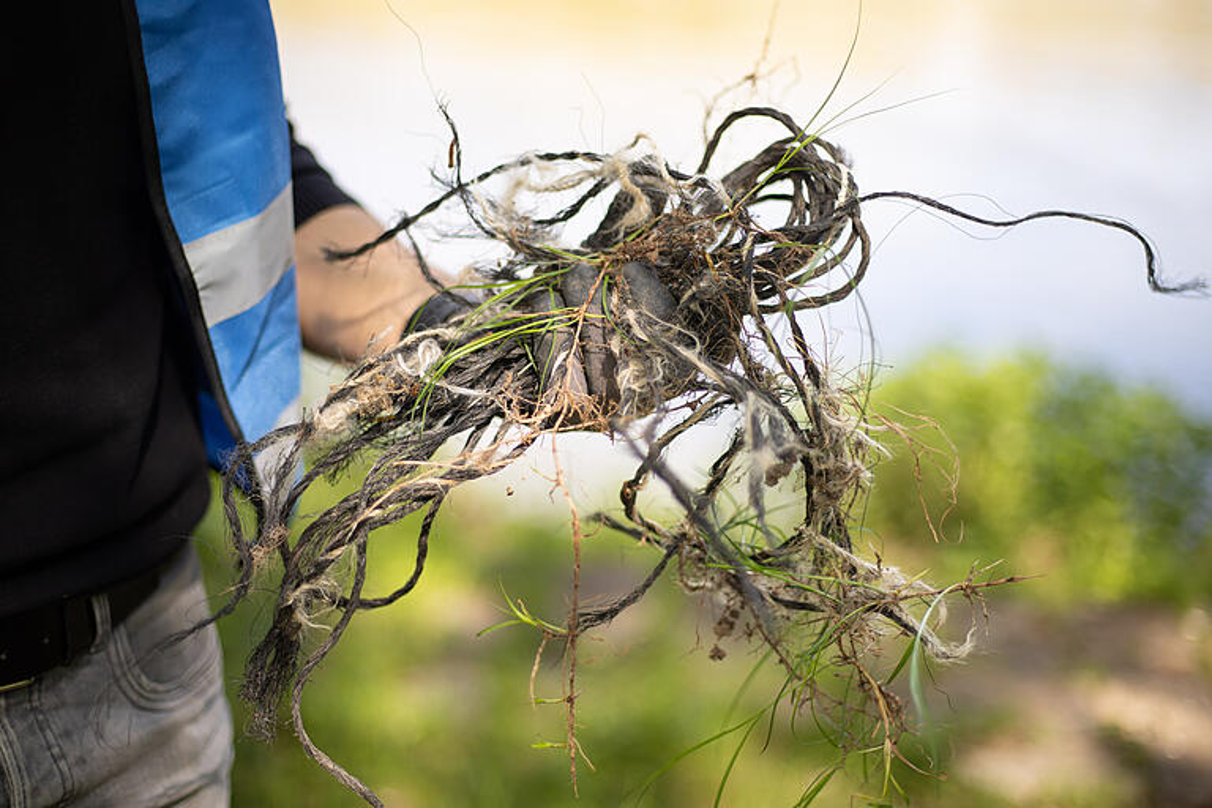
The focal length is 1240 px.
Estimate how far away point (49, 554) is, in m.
0.713
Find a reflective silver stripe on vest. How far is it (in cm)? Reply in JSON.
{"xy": [243, 259], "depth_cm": 74.5}
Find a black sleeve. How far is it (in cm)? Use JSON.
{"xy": [311, 183], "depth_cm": 83.8}
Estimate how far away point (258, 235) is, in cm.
75.1
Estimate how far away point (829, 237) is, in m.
0.650
